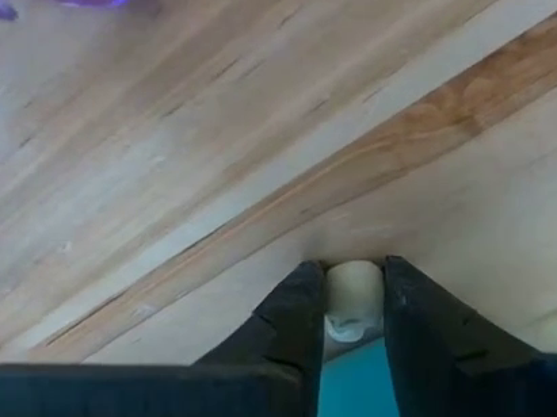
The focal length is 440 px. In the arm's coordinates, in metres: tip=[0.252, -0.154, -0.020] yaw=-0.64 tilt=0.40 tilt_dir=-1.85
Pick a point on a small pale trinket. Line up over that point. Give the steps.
Small pale trinket: at (348, 293)
Going straight down, the gripper lands at: (352, 280)
Offset right in the picture ~ -0.003 m
Offset up in the picture ~ 0.005 m, after correcting for the viewing angle (in raw pixels, the point is below the landing spot)
Picture right, in the arm's axes = (cos(yaw), sin(yaw)) = (cos(-0.64), sin(-0.64)) = (0.802, -0.597)
Picture up, in the arm's axes = (-sin(yaw), cos(yaw)) = (0.597, 0.802)
Move = offset right * picture right + offset up * picture up = -0.003 * (0.802, -0.597) + 0.005 * (0.597, 0.802) = (0.001, 0.006) m
New position = tip + move = (0.252, -0.154) + (0.001, 0.006) = (0.253, -0.148) m
Distance to move = sqrt(0.001**2 + 0.006**2) = 0.006 m
Already lined up (within 0.02 m)? 0.006 < 0.02, so yes
